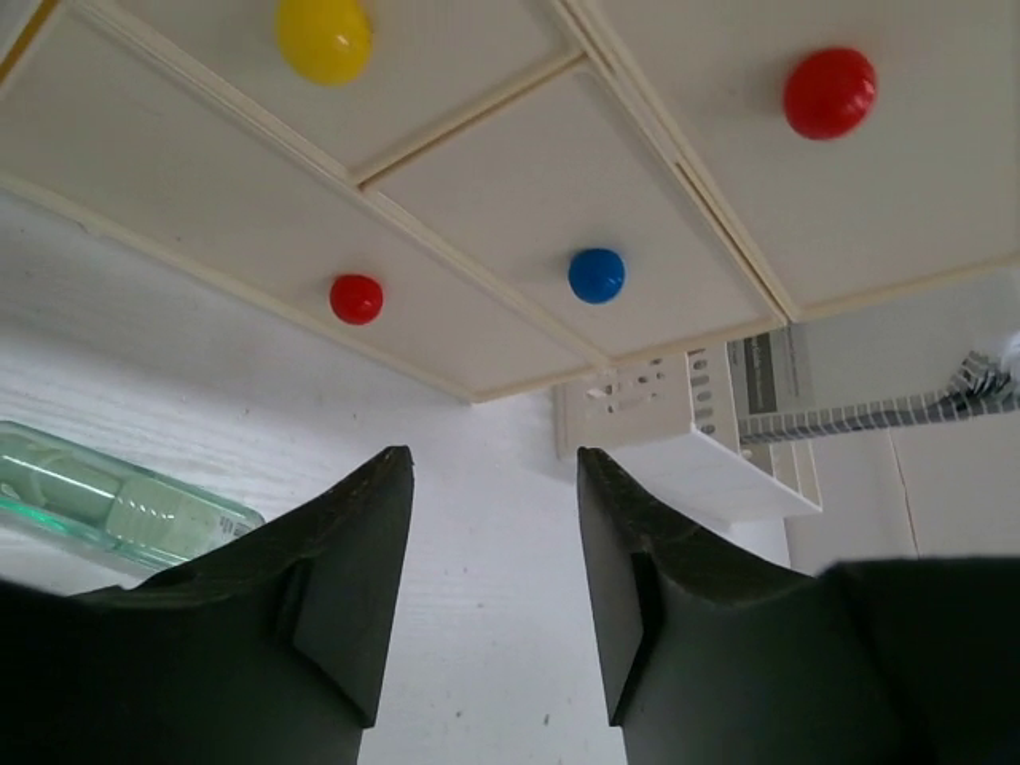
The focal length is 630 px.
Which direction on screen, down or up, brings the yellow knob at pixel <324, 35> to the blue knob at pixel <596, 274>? Down.
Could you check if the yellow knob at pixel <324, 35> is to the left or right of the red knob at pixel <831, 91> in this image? Left.
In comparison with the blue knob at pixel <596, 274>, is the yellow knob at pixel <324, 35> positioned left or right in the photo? Left.
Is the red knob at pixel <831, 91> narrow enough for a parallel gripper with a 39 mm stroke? Yes.
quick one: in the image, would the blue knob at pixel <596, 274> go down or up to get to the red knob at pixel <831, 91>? Up.
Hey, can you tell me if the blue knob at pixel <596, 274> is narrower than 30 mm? Yes.
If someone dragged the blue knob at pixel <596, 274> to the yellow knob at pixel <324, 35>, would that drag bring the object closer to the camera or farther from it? Closer.
